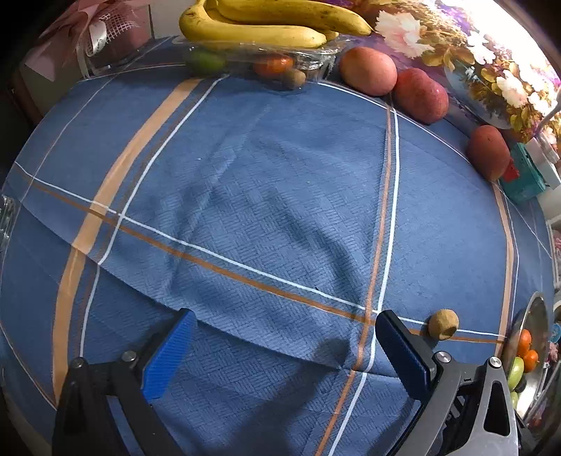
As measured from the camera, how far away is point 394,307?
13.2cm

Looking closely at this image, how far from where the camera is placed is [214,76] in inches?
7.04

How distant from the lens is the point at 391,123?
0.184 metres

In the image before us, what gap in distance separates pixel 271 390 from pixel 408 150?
0.235m

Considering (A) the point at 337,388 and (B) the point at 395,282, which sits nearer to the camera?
(A) the point at 337,388

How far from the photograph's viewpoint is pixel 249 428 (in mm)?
99

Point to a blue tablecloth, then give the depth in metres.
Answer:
[266, 196], 0.142 metres

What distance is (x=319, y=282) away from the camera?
0.131m

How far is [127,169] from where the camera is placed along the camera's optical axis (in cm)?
13.7

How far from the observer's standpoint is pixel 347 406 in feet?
0.358

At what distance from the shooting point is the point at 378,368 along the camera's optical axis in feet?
0.388

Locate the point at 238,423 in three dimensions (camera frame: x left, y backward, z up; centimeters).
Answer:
(2.8, -9.9, -11.1)

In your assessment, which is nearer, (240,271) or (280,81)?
(240,271)

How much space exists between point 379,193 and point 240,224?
0.356 ft

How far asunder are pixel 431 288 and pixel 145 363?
18.6 centimetres

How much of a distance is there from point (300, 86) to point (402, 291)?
0.700 feet

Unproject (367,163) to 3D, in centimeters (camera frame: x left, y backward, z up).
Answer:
(-7.0, -16.2, 7.0)

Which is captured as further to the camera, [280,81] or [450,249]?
[280,81]
